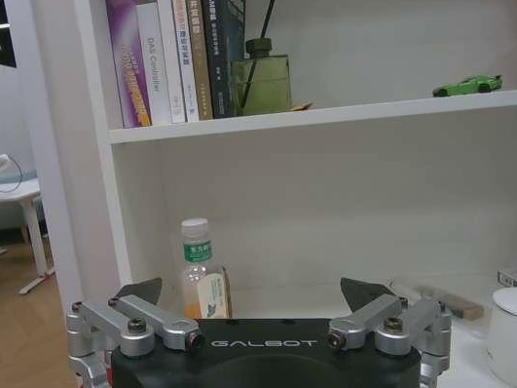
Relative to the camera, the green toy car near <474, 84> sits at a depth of 51.0 centimetres.
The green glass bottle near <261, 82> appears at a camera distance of 59.9 centimetres.
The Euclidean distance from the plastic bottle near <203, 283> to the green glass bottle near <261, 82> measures 31.9 centimetres.
